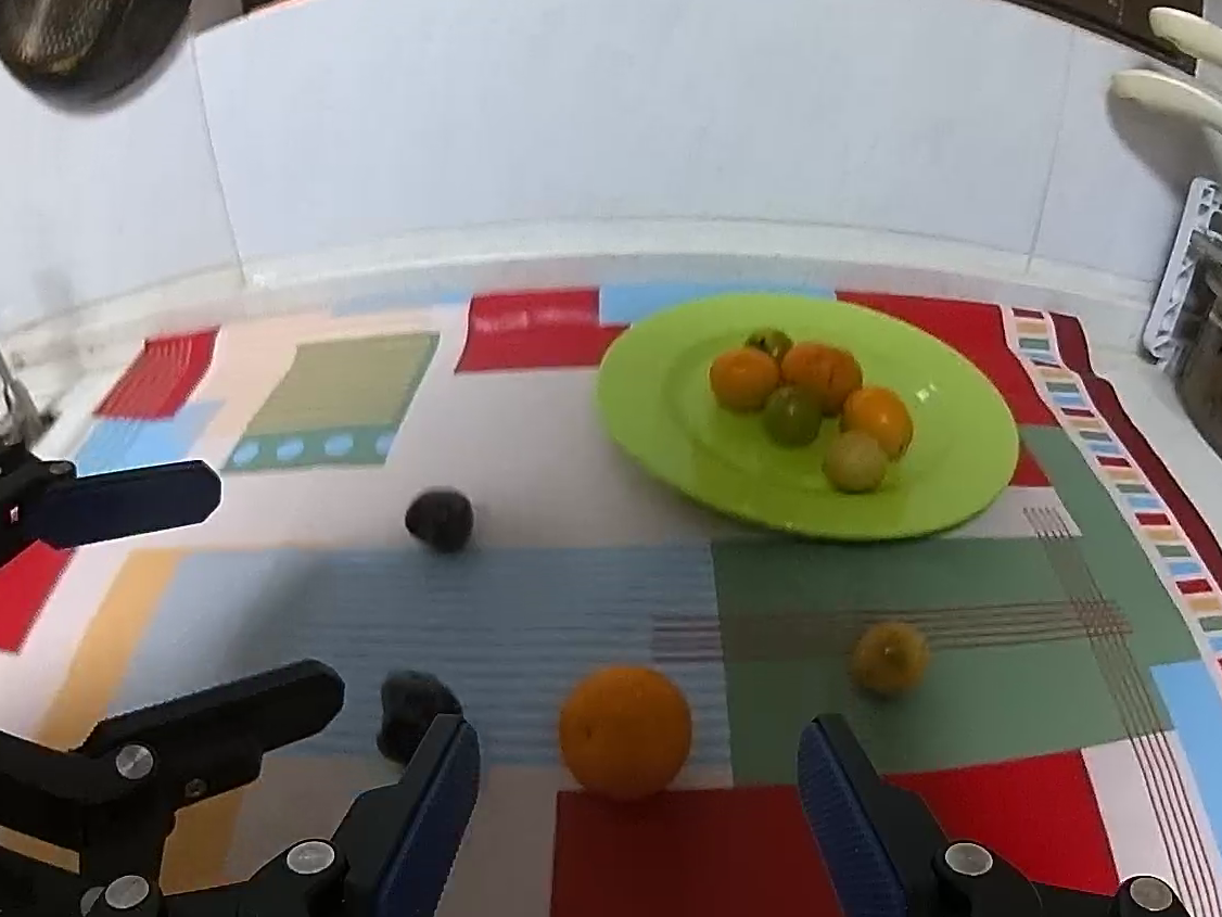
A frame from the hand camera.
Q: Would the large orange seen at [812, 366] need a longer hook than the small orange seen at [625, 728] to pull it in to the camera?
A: Yes
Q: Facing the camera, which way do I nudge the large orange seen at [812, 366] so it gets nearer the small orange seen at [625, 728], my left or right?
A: Right
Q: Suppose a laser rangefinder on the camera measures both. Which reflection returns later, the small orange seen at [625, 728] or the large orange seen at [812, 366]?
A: The large orange
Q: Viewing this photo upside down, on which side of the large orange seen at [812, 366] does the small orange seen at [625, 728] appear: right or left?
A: Right
